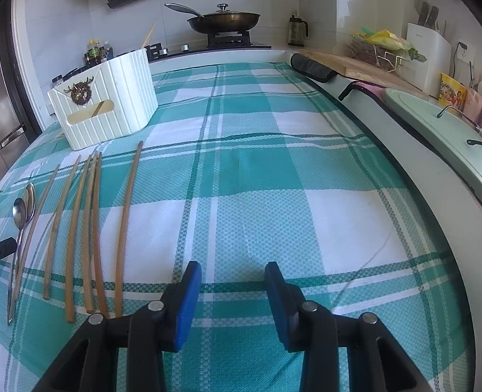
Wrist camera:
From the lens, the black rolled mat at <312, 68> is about 14.4 in away.
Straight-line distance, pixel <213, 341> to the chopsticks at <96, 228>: 5.4 in.
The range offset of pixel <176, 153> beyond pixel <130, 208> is 2.3 in.
